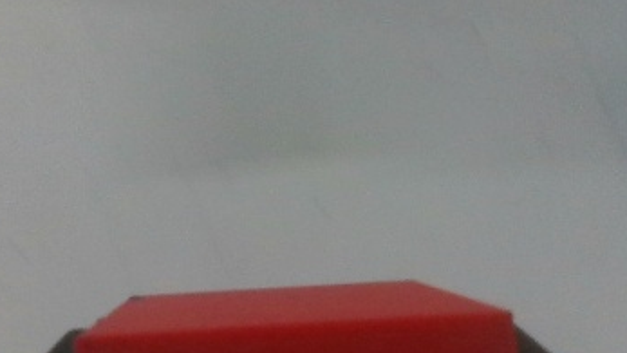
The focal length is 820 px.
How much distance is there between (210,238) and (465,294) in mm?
78

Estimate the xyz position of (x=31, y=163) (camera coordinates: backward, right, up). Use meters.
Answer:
(-0.217, -0.076, 0.003)

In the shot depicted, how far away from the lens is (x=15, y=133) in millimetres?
217

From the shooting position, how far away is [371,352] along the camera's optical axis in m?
0.098

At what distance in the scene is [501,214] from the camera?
0.252m

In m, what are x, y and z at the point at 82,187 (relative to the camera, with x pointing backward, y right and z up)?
(-0.220, -0.063, -0.003)

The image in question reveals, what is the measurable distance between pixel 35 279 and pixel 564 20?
178mm

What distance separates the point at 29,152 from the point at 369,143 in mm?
97

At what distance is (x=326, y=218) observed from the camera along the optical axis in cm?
23.8

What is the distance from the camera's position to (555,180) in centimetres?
25.7

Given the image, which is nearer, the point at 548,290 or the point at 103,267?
the point at 103,267

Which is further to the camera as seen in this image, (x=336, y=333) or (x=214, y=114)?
(x=214, y=114)

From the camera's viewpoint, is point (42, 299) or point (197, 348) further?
point (42, 299)

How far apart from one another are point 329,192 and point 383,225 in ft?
0.062

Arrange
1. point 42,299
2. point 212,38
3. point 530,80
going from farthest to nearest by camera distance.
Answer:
point 530,80
point 212,38
point 42,299

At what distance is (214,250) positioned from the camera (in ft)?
0.748

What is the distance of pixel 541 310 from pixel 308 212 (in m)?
0.077

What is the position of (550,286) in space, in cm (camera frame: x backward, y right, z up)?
(-25.3, 7.1, -3.3)

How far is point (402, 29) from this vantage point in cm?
25.1

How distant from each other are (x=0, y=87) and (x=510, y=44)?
0.499ft

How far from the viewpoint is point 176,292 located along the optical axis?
223mm

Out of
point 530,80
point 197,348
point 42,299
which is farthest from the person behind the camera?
point 530,80

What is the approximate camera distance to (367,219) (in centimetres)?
24.1
